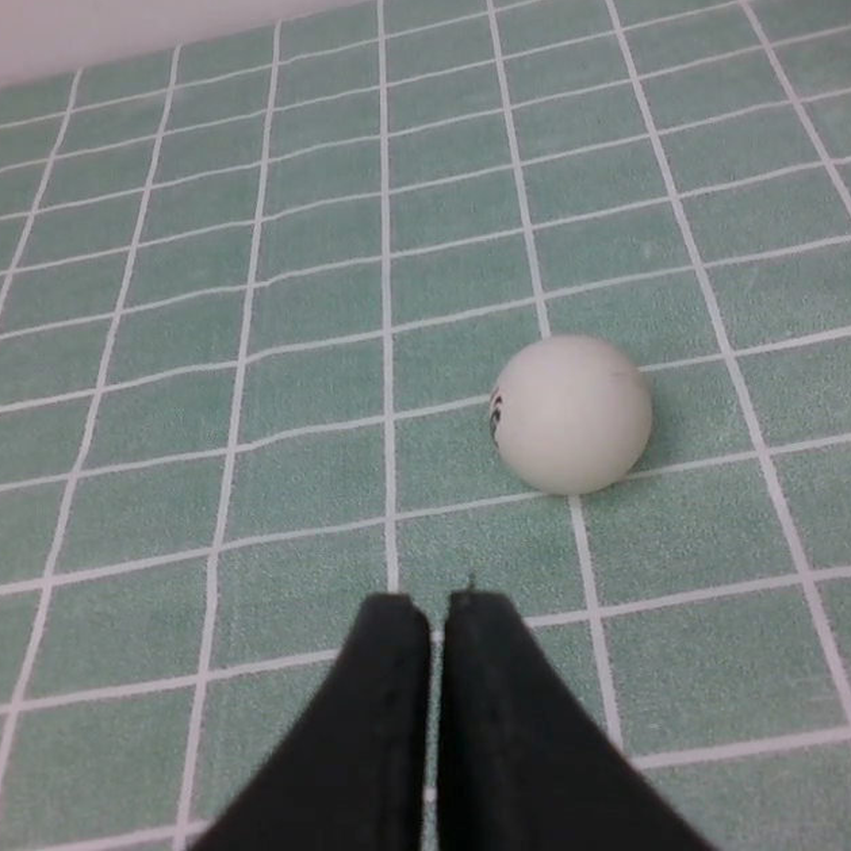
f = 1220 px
the ball located at (567,406)_width - 4 cm.
estimated depth of the ball located at (567,406) - 29 cm.
